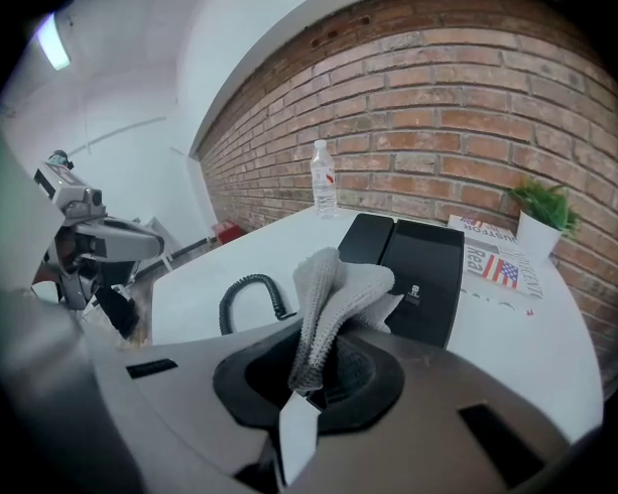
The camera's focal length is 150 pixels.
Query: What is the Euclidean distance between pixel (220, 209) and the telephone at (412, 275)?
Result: The distance is about 222.0 cm.
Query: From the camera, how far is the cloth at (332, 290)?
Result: Looks like 10.2 cm.
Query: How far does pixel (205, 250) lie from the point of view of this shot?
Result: Depth: 216.9 cm.
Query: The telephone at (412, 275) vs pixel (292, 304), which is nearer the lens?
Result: The telephone at (412, 275) is closest.
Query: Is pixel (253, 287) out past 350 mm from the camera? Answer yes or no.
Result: No.
